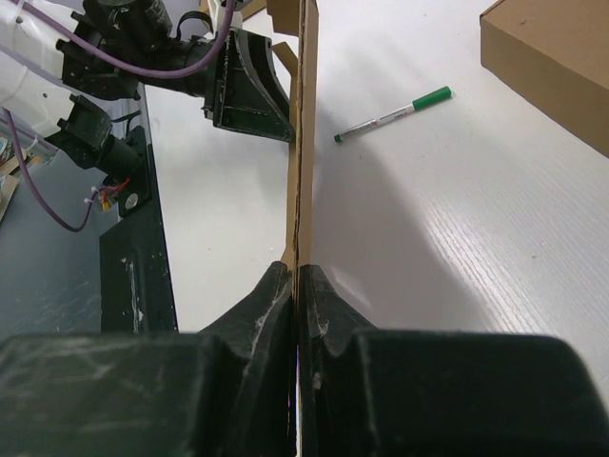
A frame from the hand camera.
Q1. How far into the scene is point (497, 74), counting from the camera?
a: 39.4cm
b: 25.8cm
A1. a

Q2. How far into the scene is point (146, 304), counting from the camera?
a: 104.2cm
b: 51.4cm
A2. b

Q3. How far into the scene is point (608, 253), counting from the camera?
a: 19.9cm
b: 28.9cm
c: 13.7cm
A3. b

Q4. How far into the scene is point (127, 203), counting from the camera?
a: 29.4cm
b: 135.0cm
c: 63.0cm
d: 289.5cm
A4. c

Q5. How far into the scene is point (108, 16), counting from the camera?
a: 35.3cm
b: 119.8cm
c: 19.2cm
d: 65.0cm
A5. a

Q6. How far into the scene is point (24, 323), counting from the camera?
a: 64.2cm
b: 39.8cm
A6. a

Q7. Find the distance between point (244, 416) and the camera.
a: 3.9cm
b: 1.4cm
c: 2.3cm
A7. a

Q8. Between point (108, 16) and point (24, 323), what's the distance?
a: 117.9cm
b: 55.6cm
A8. b

